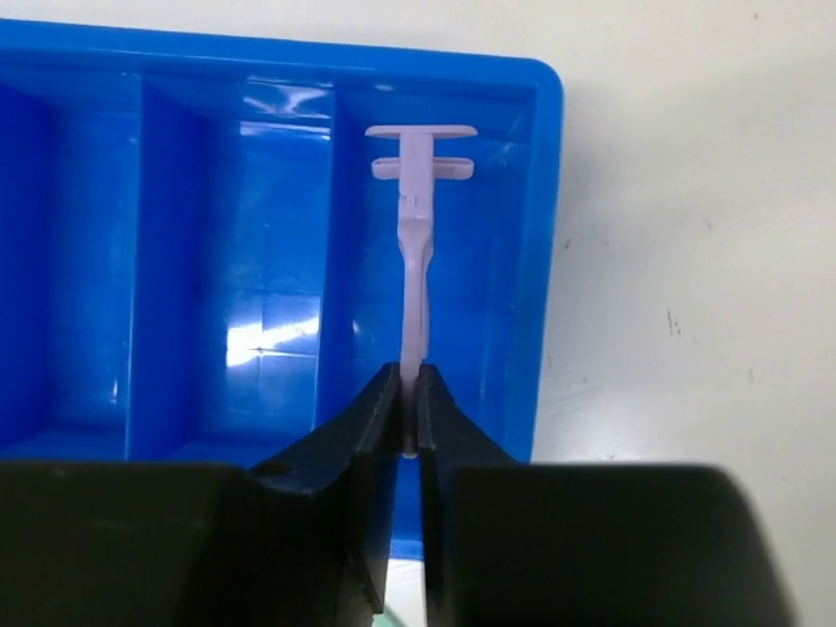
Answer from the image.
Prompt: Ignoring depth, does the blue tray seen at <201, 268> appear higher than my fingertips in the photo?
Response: Yes.

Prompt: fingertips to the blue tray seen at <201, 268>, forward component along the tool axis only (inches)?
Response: 4.4 in in the pointing direction.

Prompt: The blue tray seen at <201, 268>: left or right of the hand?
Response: Going by the photo, left.

